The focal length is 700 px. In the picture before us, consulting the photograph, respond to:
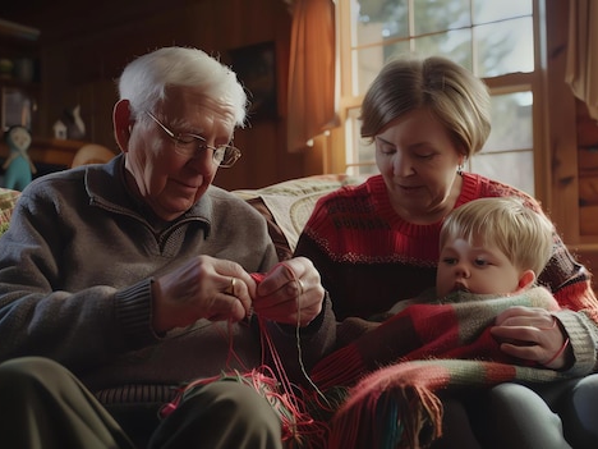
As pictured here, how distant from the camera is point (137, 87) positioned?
1.32 metres

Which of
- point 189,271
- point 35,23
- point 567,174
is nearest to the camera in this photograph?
point 189,271

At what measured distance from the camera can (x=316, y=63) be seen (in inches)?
133

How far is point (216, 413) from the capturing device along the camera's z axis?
90 centimetres

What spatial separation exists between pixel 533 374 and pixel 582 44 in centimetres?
188

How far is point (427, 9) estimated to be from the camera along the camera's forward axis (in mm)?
3331

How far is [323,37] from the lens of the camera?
334 centimetres

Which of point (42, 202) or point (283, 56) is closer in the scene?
point (42, 202)

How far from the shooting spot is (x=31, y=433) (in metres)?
0.83

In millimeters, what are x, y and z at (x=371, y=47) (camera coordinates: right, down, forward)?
(362, -883, 3497)

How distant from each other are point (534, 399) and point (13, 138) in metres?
3.52

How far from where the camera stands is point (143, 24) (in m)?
4.85

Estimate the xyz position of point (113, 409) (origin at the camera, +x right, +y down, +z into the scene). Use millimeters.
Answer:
(-295, 295, 1122)

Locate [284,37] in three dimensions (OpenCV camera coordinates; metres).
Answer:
(-0.08, -1.00, 3.76)

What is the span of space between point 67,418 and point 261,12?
334cm

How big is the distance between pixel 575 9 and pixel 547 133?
19.4 inches

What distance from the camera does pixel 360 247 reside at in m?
1.54

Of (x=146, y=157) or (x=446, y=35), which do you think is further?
(x=446, y=35)

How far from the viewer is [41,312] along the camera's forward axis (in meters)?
1.06

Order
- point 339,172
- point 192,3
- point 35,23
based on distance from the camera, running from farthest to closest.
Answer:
point 35,23, point 192,3, point 339,172

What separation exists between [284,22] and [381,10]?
1.87 ft

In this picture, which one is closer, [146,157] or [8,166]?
[146,157]

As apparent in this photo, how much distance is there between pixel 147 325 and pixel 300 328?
0.33 meters
